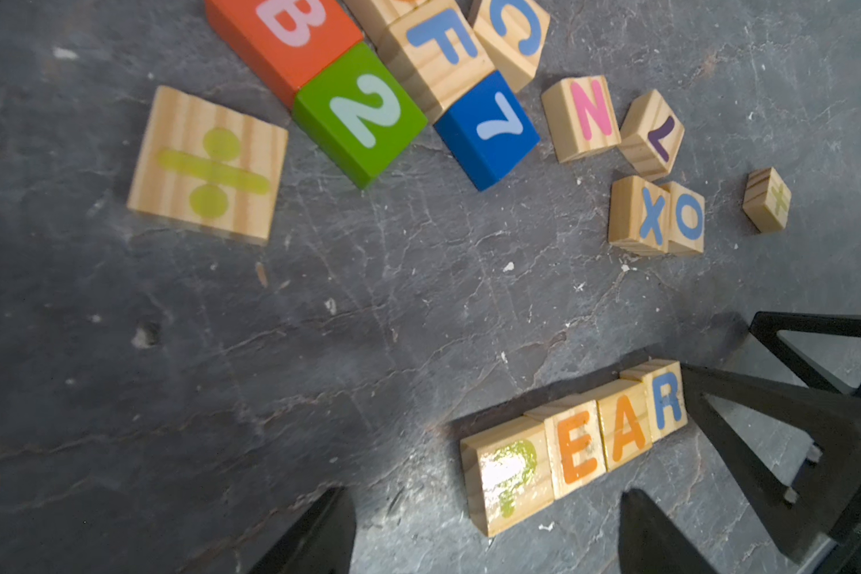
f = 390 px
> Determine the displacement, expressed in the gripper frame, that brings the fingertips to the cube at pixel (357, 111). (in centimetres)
left by 3.8 cm, up by 8.1 cm and forward by 6.7 cm
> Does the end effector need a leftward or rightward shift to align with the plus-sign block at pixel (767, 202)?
right
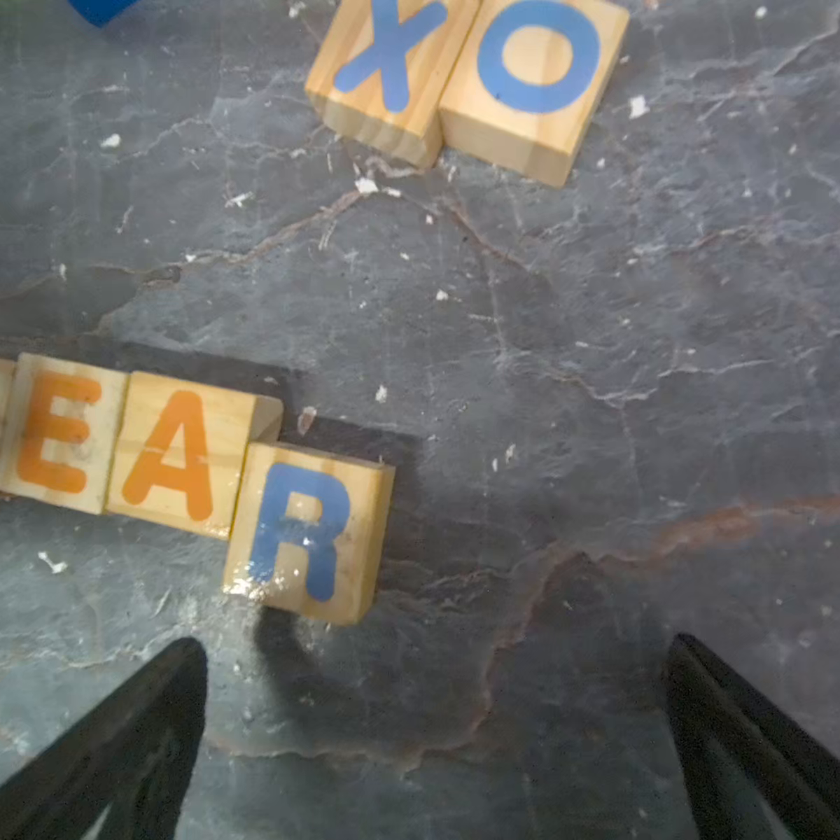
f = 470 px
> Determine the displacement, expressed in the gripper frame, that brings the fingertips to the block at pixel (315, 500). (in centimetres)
left by 2.5 cm, up by 3.1 cm and forward by 1.3 cm
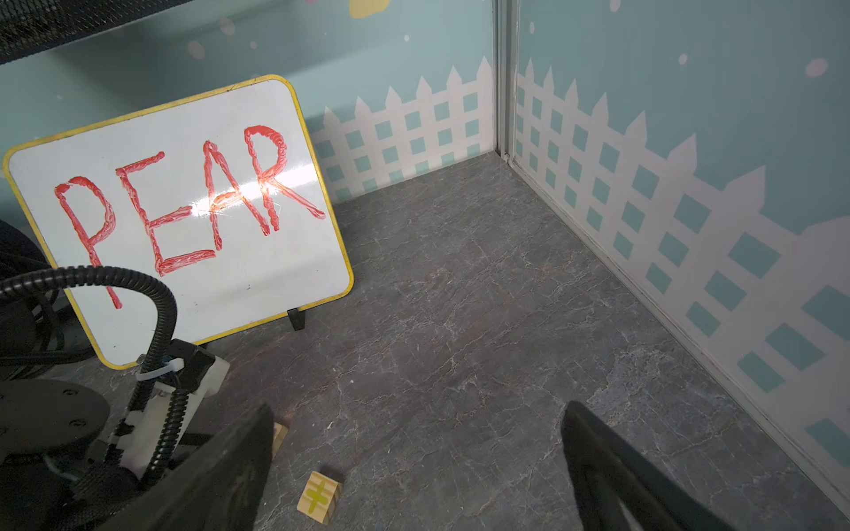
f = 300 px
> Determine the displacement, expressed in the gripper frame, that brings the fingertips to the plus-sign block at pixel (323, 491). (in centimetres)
left by 8.9 cm, down by 21.6 cm and forward by 9.3 cm
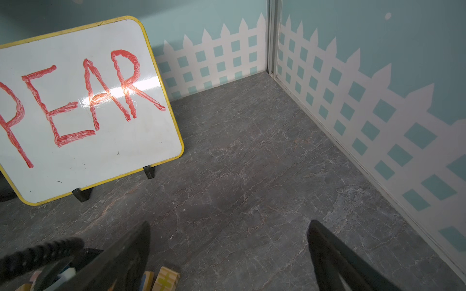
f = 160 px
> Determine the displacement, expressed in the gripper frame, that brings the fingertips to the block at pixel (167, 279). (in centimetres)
left by 9.5 cm, down by 20.0 cm and forward by 7.1 cm
